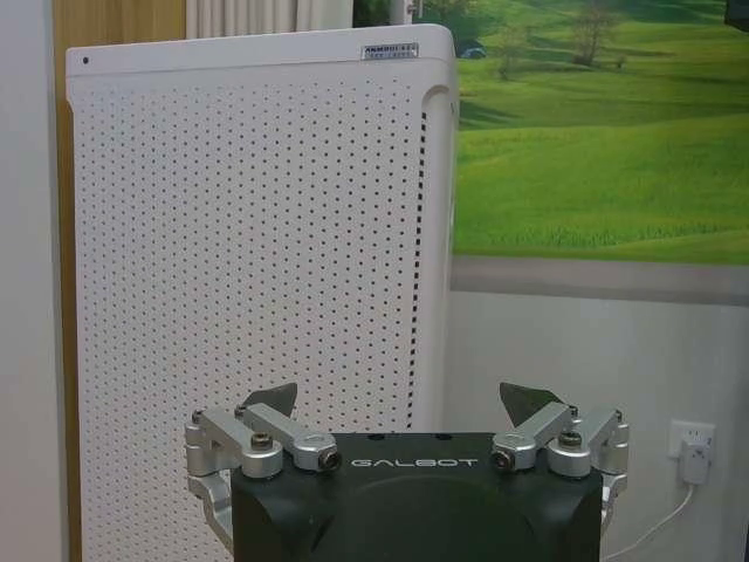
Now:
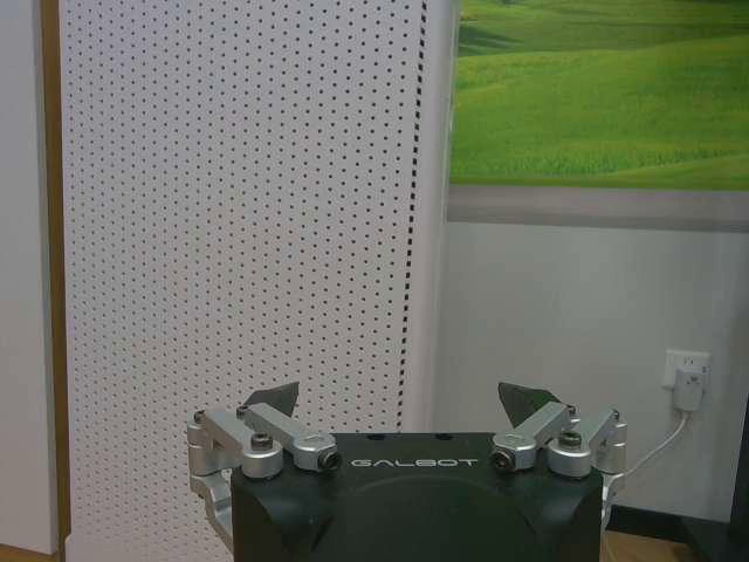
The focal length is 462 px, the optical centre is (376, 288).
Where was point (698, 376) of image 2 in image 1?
[703, 449]
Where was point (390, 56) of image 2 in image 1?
[389, 187]
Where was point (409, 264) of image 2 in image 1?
[410, 384]
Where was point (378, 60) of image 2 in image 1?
[378, 189]
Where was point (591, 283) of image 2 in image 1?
[594, 354]
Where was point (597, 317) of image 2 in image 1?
[600, 387]
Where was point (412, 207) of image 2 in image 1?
[413, 330]
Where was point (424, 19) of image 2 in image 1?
[422, 151]
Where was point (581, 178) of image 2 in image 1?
[582, 250]
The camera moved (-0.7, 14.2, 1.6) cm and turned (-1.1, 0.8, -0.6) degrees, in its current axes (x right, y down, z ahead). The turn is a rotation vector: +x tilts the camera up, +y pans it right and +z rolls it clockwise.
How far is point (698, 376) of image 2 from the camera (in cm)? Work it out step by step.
Same point in image 1: (703, 449)
Lens distortion: small
With the camera's turn undone = (703, 449) rotated by (1.1, -0.8, 0.6) degrees = (690, 441)
Disparity in y = 441 − 376 = 65 px
Pixels from centre = 441 − 288 = 153 px
Depth = (focal length × move down − pixels from centre × move ahead) ÷ disparity = (462 × 14.2 − 153 × 1.6) ÷ 65 = (6560.4 − 244.8) ÷ 65 = 6315.6 ÷ 65 = 97.2 cm
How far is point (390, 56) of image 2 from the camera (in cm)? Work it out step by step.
Same point in image 1: (389, 187)
Lens distortion: small
With the camera's turn undone = (389, 187) rotated by (1.1, -0.8, 0.6) degrees = (384, 178)
Disparity in y = 178 − 56 = 122 px
Pixels from centre = 178 − 288 = -110 px
Depth = (focal length × move down − pixels from centre × move ahead) ÷ disparity = (462 × 14.2 − (-110) × 1.6) ÷ 122 = (6560.4 − (-176)) ÷ 122 = 6736.4 ÷ 122 = 55.2 cm
